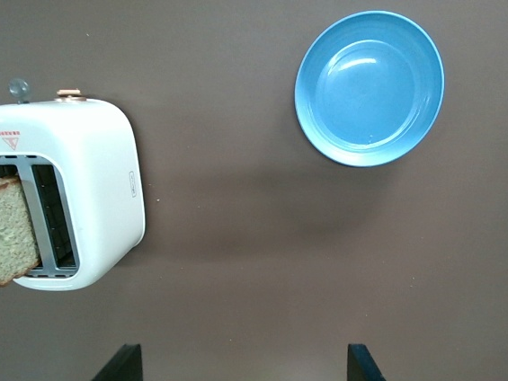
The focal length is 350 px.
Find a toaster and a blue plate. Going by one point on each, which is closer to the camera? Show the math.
Toaster: at (68, 146), depth ≈ 37.1 cm
Blue plate: at (369, 84), depth ≈ 48.0 cm
Compare the depths: 37.1 < 48.0
Closer to the camera: toaster
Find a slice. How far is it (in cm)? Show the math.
Location: (8, 253)
Edge pixels: (8, 177), (8, 283)
Apparent size = 283 - 177 = 106 px
Real size ≈ 11.6 cm
Distance from the camera = focal length * real size / apparent size = 350 * 11.6 / 106 = 38.3 cm
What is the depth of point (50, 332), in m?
0.654
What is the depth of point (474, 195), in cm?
53.3
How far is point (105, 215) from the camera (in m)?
0.427
